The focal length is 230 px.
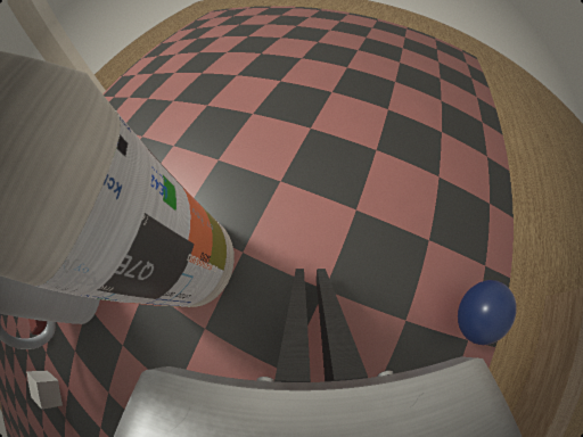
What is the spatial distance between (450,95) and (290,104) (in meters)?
0.199

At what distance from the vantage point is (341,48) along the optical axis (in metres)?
0.239

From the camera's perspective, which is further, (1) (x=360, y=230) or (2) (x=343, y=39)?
(2) (x=343, y=39)

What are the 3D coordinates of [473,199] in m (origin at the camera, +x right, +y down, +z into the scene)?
(0.155, -0.016, 0.148)

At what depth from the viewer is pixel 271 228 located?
15.2 cm

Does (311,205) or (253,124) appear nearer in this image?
(311,205)

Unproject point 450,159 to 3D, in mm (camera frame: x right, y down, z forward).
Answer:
(143, -53, 163)

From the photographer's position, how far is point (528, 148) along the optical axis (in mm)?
1084

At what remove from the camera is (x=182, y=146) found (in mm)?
189

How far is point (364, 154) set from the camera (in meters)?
0.169

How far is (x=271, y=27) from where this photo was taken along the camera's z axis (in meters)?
0.283

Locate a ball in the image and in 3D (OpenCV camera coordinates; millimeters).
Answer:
(486, 312), at (110, 53, 85)

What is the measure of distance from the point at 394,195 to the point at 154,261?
0.508 feet

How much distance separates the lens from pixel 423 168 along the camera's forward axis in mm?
161

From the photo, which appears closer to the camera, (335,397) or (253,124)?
(335,397)

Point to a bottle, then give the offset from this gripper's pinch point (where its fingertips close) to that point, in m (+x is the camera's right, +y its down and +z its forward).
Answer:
[96,199], offset (-0.058, -0.037, -0.090)

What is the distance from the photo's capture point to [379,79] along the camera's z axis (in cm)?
20.8

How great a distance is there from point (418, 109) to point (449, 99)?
2.51 inches

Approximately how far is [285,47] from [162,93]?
17.7cm
